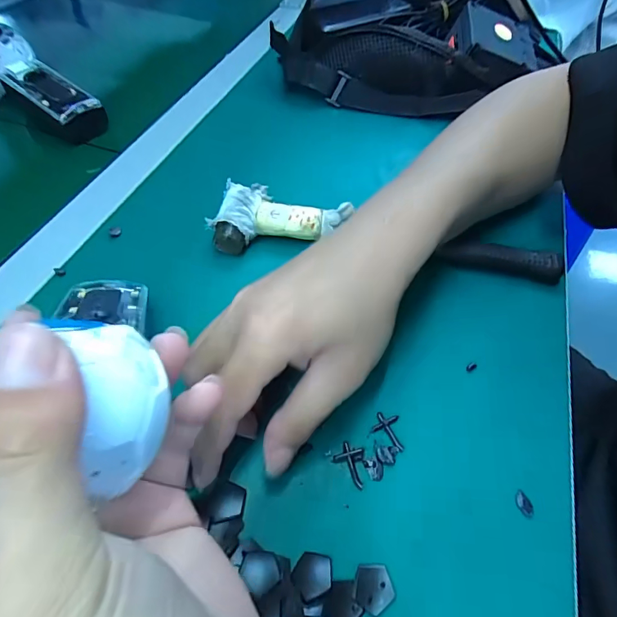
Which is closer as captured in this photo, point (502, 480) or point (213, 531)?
point (213, 531)

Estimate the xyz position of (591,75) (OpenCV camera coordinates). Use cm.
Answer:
(19.5, -16.1, 27.7)

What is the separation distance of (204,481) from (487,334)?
0.20m

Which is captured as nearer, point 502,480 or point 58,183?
point 502,480

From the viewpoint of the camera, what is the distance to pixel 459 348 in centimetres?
26.5

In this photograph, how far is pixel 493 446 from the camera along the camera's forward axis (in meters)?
0.23

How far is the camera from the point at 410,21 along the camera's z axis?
0.44 meters

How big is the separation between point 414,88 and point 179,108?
0.25m

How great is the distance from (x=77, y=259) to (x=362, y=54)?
337 millimetres

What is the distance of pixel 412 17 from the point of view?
17.39 inches

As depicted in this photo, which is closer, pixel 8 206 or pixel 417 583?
pixel 417 583

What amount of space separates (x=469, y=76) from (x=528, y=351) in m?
0.29

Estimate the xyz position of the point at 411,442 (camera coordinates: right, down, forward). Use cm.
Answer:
(5.9, 7.6, 22.9)

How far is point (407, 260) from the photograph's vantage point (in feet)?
0.67

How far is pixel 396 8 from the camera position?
0.46 m

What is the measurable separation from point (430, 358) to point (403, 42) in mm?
320

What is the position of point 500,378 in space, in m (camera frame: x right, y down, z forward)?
(0.122, 0.044, 0.256)

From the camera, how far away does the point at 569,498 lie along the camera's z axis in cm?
21.2

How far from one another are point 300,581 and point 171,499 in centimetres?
8.0

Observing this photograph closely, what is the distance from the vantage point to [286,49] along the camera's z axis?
0.42 meters

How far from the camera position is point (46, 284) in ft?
0.92

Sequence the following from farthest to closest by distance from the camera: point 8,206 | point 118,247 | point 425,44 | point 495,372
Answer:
point 8,206 → point 425,44 → point 118,247 → point 495,372

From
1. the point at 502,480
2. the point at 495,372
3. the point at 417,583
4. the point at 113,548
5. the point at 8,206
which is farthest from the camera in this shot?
the point at 8,206
